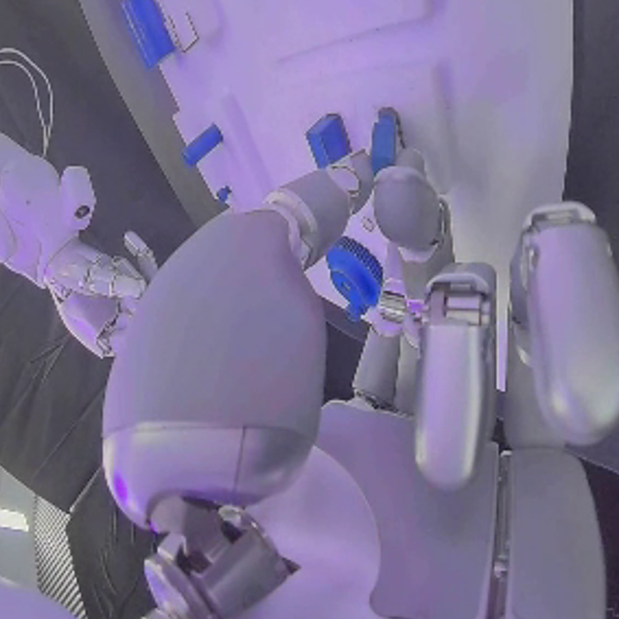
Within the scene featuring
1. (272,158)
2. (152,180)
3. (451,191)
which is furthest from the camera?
(152,180)

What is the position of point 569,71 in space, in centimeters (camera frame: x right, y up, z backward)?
(8.4, 5.8, -5.8)

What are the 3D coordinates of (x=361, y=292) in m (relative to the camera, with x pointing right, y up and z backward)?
(0.041, 0.011, -0.232)

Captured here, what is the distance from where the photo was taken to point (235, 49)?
16.9cm

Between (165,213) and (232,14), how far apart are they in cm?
121.3

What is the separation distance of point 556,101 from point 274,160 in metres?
0.205

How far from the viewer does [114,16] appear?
11.89 inches

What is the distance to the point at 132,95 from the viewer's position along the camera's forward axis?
18.14 inches

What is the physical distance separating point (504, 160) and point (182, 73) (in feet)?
0.985

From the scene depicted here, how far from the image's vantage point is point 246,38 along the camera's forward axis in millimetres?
153

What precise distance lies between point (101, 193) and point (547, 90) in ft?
4.242

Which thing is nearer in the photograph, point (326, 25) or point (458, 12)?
point (458, 12)

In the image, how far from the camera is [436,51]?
0.289ft

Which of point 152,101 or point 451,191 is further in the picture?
point 152,101

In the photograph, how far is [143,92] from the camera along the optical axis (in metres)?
0.403

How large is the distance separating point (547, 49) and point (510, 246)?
80 mm

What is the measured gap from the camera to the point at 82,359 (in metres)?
1.118

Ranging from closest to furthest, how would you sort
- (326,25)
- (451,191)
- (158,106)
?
(326,25)
(451,191)
(158,106)

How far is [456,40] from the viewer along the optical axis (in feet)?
0.262

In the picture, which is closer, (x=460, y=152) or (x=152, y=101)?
(x=460, y=152)

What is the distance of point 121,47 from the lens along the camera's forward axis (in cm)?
35.3

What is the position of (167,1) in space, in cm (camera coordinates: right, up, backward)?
(-11.5, 17.7, -15.9)

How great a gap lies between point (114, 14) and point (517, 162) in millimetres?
521
